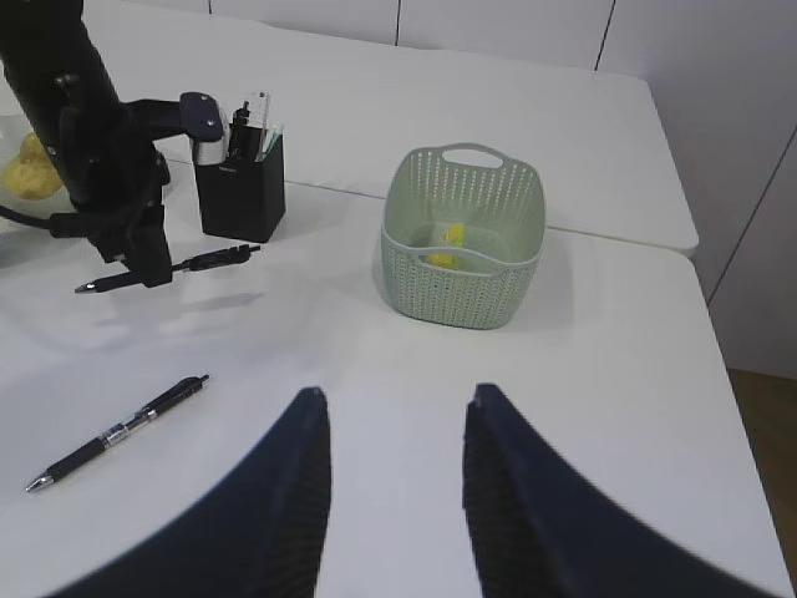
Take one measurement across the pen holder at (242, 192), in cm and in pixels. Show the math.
Physical size ~ 9.2 cm
Opposite edges: (198, 194), (283, 189)
Size in pixels = sqrt((283 - 198)**2 + (194 - 189)**2) = 85 px
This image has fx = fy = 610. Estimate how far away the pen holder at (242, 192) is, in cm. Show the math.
Depth = focal length * physical size / size in pixels = 610 * 9.2 / 85 = 66.0 cm
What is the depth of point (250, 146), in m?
0.675
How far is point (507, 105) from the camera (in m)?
1.032
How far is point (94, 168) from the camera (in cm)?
42.6
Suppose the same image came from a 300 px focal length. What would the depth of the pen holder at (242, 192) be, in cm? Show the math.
Depth = focal length * physical size / size in pixels = 300 * 9.2 / 85 = 32.5 cm
